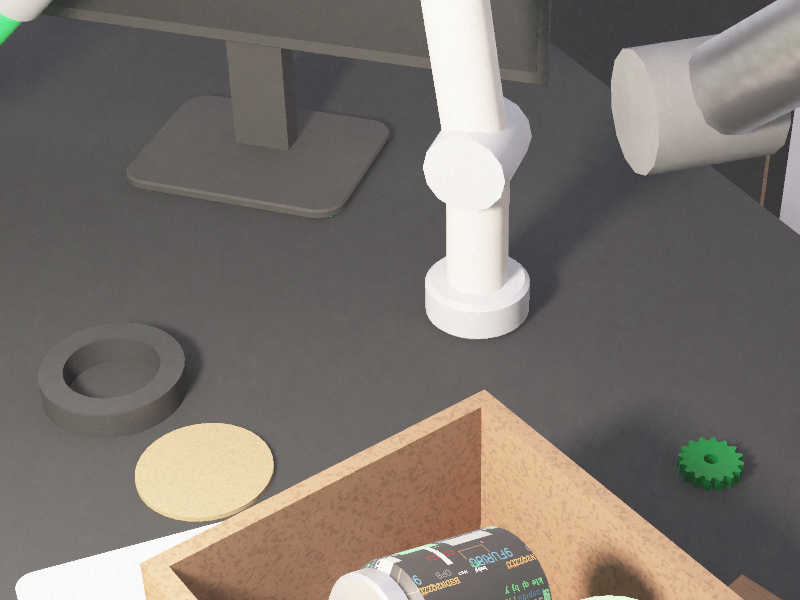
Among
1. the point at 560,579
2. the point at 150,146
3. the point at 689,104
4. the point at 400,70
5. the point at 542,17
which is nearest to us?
the point at 560,579

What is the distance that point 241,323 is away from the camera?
52.26 inches

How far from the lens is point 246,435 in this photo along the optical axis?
3.965 ft

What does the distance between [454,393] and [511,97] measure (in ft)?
1.54

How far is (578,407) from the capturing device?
48.47 inches

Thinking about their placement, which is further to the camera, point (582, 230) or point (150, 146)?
point (150, 146)

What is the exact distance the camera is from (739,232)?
1416 mm

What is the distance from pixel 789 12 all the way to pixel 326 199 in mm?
509

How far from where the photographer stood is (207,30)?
146.5cm

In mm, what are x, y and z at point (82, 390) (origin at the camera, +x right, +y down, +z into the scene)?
(-251, 71, 1263)

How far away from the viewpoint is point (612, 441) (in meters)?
1.20

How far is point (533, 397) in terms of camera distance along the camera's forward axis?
1242 millimetres

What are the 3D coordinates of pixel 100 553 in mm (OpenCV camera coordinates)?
(-210, 177, 1119)

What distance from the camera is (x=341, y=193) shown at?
1.46 m

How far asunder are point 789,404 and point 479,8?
0.39m

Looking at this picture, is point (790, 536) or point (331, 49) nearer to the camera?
point (790, 536)

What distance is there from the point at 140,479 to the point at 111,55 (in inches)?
26.73

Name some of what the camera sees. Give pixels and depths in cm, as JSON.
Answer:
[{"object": "coaster", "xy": [204, 472], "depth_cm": 117.7}, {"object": "monitor", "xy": [264, 117], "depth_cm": 151.4}]
